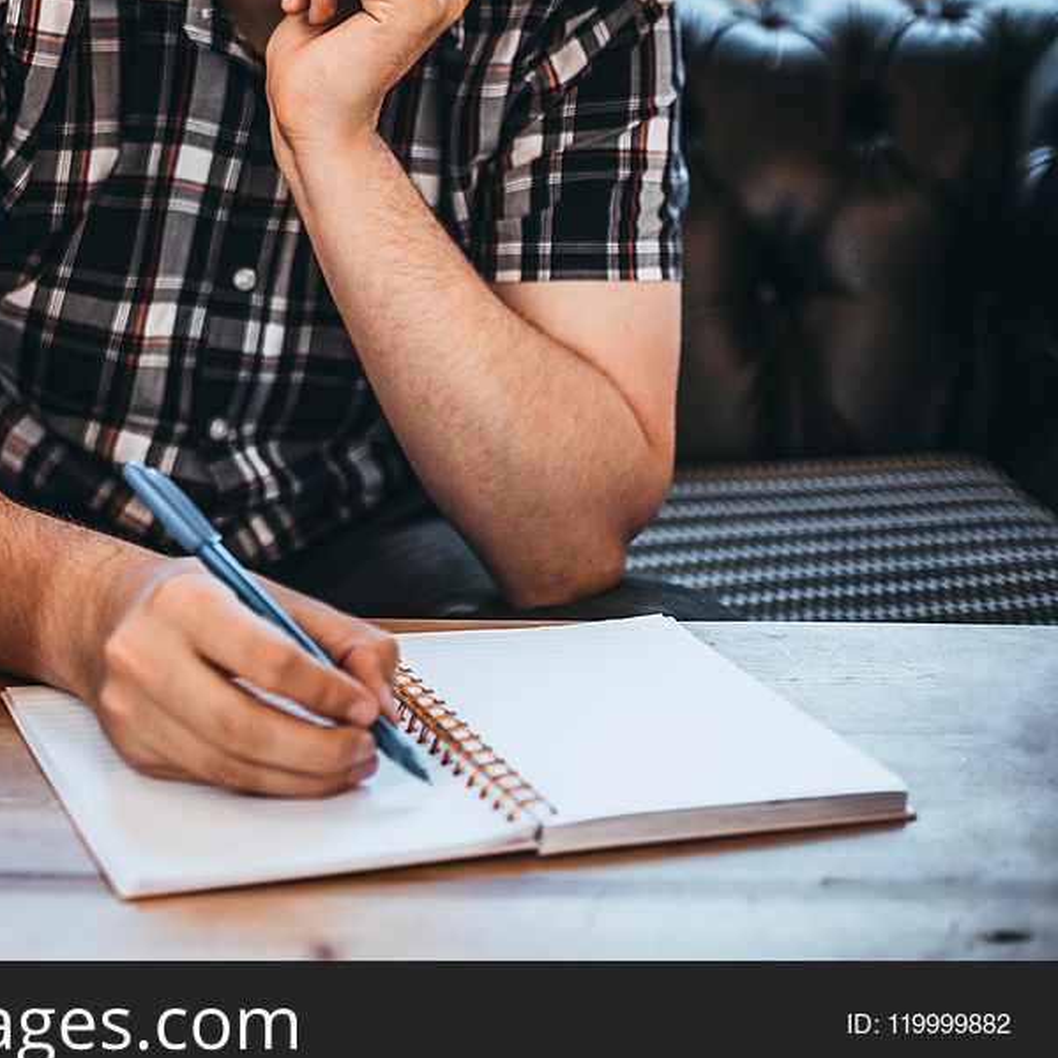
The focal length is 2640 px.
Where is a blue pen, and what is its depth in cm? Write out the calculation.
Pixel: (241, 581)
Endpoints: (128, 465), (428, 779)
Size in the image = √((428 − 128)² + (779 − 465)²) = 434 px
Physical size ≈ 13.8 cm
Distance from the camera = focal length × physical size / size in the image = 2640 × 13.8 / 434 = 83.9 cm
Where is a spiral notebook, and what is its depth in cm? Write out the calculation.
Pixel: (493, 765)
Endpoints: (62, 801), (889, 772)
Size in the image = √((889 − 62)² + (801 − 772)²) = 828 px
Physical size ≈ 25.8 cm
Distance from the camera = focal length × physical size / size in the image = 2640 × 25.8 / 828 = 82.3 cm
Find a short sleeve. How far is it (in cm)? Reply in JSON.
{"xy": [596, 151], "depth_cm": 125.5}
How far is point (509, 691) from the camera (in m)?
0.886
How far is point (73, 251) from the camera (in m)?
1.253
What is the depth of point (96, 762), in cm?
83.6
